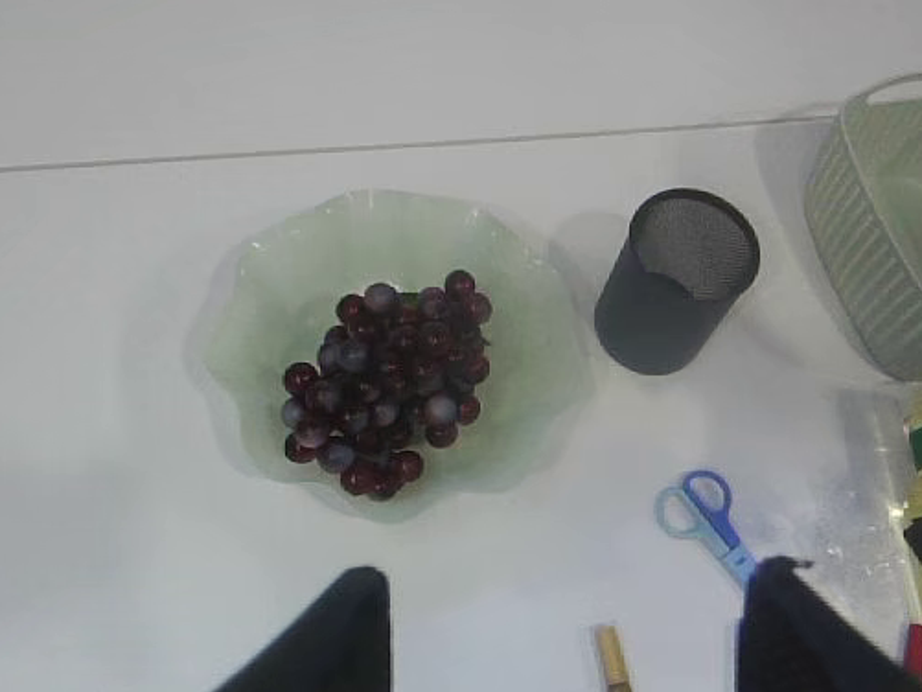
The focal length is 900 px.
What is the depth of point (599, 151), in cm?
70.4
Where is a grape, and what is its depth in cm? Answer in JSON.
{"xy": [299, 374], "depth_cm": 48.8}
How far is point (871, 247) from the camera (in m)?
0.622
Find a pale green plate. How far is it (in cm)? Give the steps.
Position in the image: (368, 236)
Edge pixels: (237, 404), (566, 294)
Apparent size = sqrt((566 - 237)^2 + (404 - 294)^2) = 347 px
Real size ≈ 21.2 cm
Depth = focal length * real size / apparent size = 900 * 21.2 / 347 = 55.0 cm
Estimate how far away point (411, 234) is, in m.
0.598
